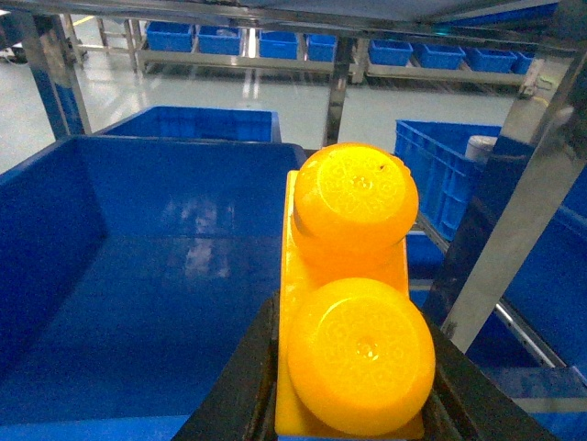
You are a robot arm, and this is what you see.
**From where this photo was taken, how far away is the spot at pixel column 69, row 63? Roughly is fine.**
32 inches.

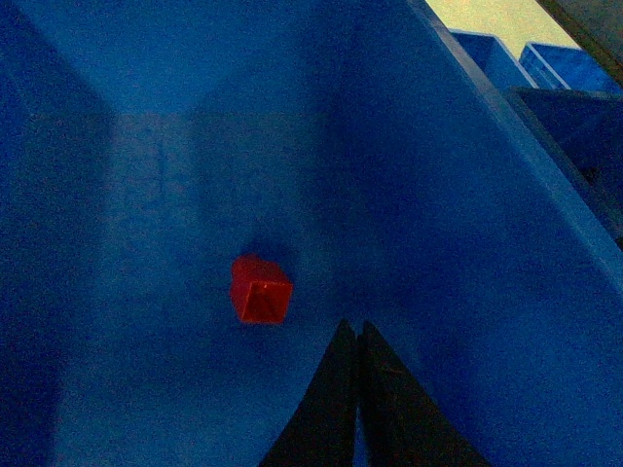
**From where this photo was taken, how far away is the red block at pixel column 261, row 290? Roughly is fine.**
11 inches.

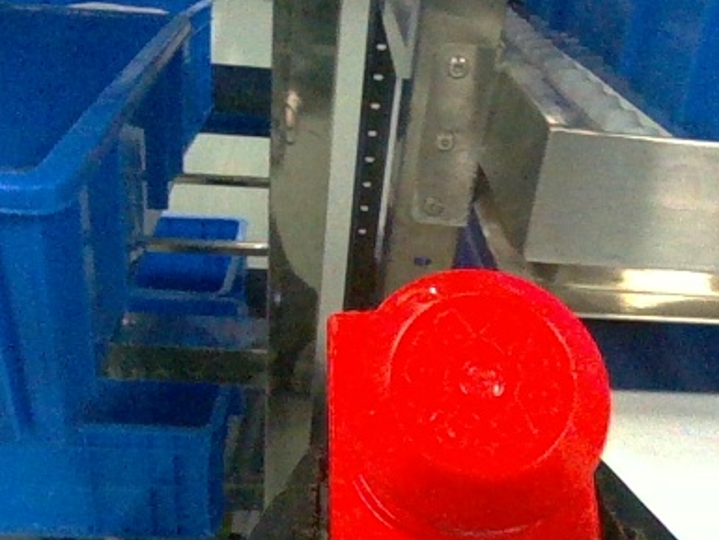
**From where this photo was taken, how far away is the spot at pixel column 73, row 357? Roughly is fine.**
16 inches.

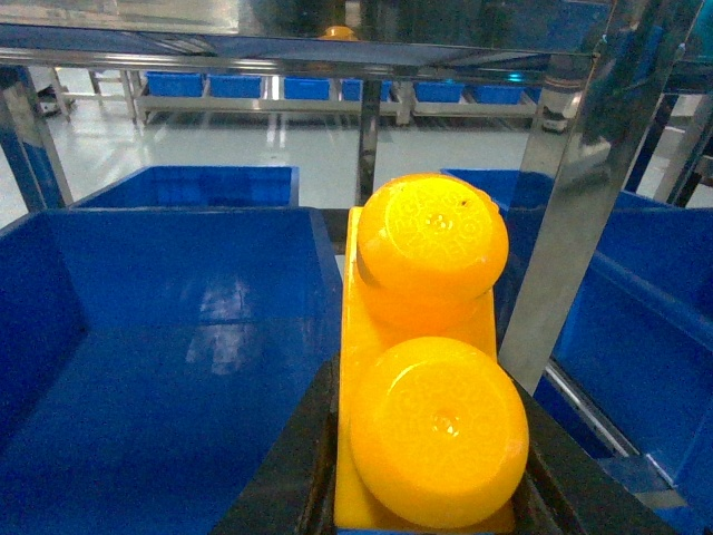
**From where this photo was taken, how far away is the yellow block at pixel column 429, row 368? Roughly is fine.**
3 inches.

